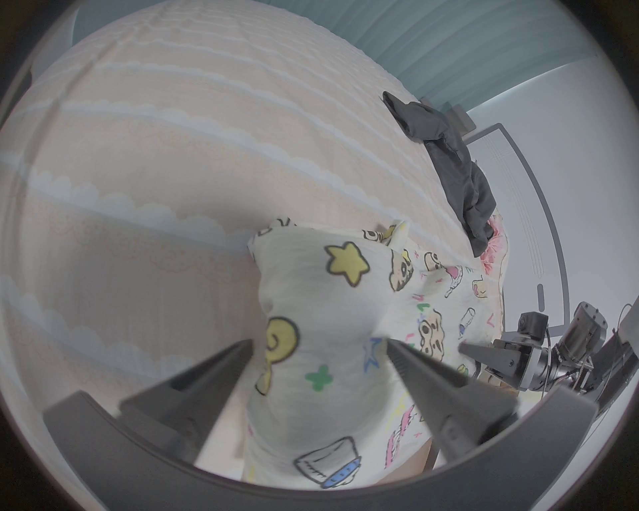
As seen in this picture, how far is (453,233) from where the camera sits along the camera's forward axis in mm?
312

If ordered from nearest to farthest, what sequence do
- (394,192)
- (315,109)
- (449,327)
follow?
(449,327) < (315,109) < (394,192)

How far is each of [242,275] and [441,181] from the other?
18.96 inches

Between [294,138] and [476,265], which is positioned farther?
[476,265]

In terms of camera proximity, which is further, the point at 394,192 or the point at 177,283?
the point at 394,192

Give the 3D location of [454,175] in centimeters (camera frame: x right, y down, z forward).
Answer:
(34.1, -20.2, 33.9)

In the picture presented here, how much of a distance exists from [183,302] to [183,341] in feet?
0.066

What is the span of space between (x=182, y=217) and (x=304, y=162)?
0.103 m

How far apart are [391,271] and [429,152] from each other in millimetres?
472

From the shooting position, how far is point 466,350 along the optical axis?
0.138 m

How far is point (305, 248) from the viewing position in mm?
68

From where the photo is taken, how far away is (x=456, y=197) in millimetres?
345

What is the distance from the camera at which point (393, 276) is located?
0.087 metres

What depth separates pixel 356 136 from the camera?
19.4 centimetres

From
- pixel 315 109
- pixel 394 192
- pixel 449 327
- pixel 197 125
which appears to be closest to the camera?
pixel 197 125

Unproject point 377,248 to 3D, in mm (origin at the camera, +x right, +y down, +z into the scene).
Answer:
(31, -3, 87)

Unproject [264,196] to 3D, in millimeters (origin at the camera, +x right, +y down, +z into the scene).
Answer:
(-36, -39, 109)

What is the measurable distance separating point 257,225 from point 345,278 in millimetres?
67

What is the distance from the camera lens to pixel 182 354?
0.212 ft

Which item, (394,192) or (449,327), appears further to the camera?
(394,192)

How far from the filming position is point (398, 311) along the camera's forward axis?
0.321 feet

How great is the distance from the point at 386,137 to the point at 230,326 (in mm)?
335

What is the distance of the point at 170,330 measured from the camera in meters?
0.065
